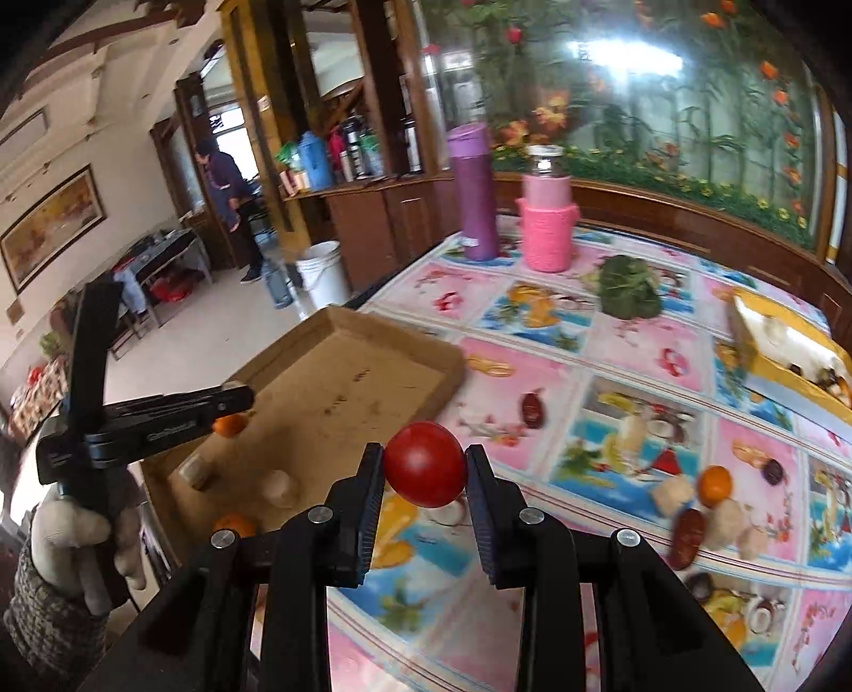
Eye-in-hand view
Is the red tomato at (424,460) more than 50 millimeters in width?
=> no
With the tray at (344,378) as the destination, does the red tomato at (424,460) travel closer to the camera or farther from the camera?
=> farther
